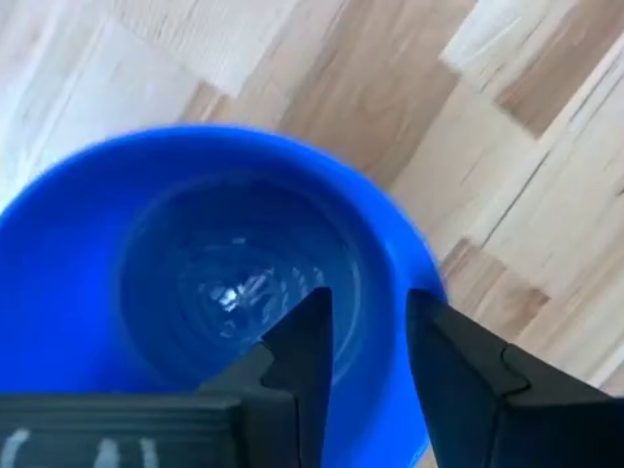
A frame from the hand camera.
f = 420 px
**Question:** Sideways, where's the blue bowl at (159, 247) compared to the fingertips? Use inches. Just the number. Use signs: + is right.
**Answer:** -2.6

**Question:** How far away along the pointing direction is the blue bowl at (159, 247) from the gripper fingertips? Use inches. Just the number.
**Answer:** 1.1

